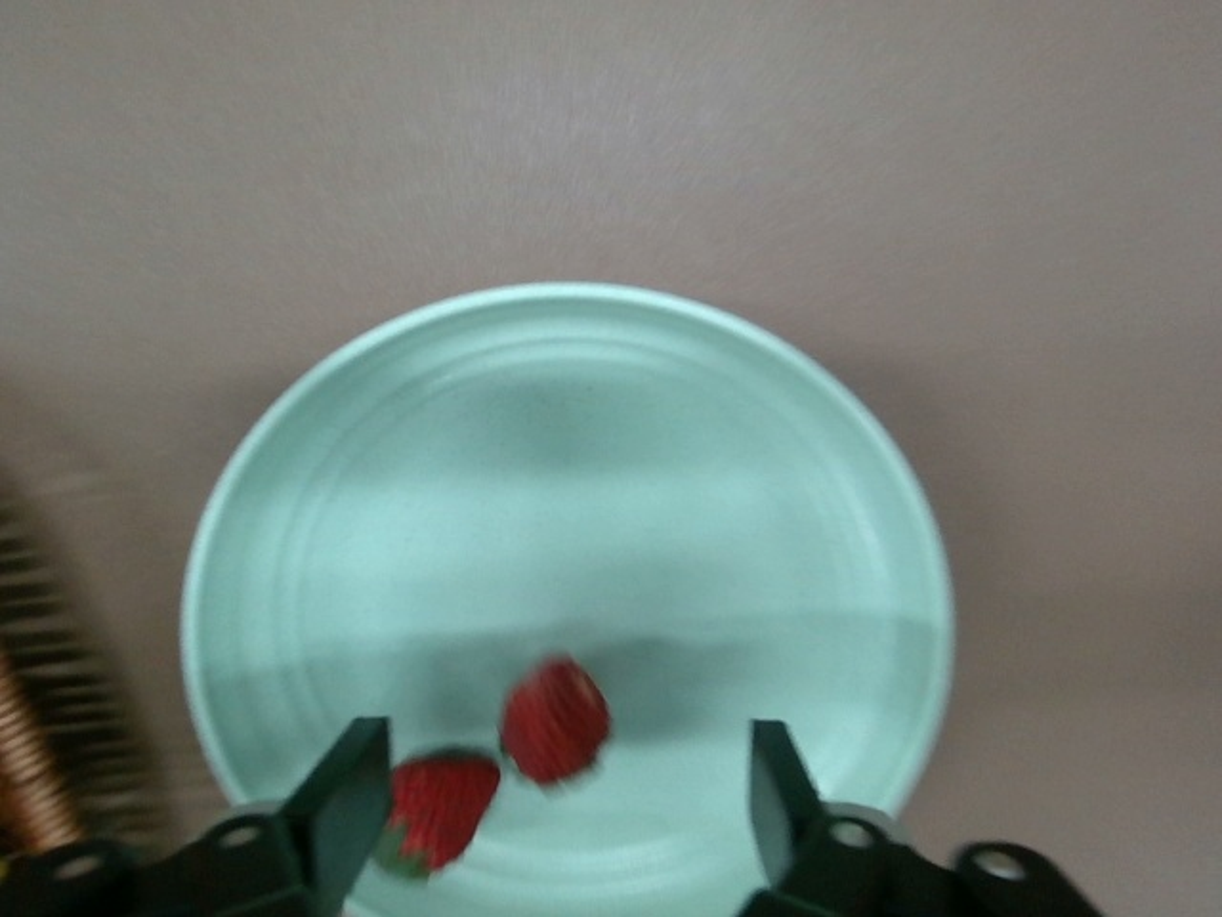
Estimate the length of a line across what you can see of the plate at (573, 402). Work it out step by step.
Actual size ≈ 19.4 cm
Opposite edges: (184, 600), (951, 600)
Size in the image = 951 − 184 = 767 px
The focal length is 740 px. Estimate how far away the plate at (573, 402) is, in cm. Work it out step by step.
Distance = focal length × actual size / size in the image = 740 × 19.4 / 767 = 18.7 cm
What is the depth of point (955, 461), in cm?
20.6
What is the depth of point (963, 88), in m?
0.183
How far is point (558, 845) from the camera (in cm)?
22.8
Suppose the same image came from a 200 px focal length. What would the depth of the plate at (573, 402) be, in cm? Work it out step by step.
Distance = focal length × actual size / size in the image = 200 × 19.4 / 767 = 5.1 cm
